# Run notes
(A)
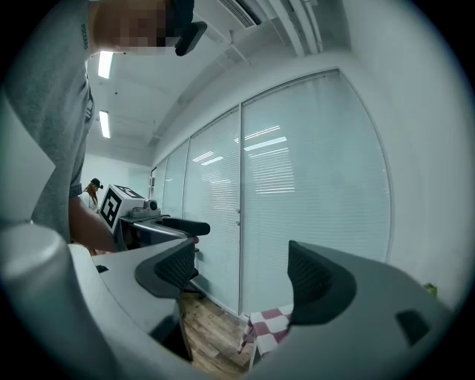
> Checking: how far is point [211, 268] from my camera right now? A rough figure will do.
1.10 meters
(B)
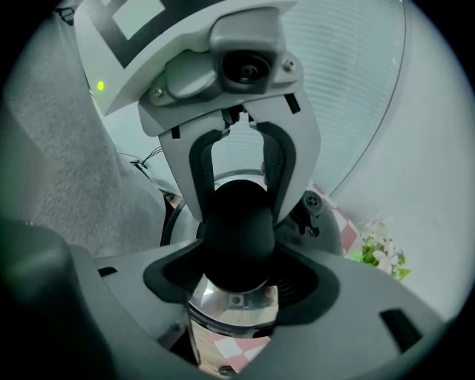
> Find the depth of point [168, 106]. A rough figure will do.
0.06 meters
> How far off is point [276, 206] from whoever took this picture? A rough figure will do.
0.10 meters
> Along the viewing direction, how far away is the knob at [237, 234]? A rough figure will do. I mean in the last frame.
0.08 meters
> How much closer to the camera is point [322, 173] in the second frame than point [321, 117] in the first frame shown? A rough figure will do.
0.15 meters
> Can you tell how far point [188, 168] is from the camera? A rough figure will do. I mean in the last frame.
0.09 meters
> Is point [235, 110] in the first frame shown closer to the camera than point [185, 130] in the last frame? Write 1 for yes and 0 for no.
0
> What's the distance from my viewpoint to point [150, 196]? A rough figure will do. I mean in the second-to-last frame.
3.32 meters
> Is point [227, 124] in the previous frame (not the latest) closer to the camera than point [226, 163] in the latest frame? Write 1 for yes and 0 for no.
0
